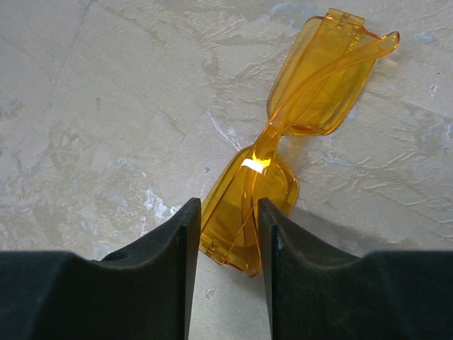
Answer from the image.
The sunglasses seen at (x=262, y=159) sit 3cm from the gripper's fingertips.
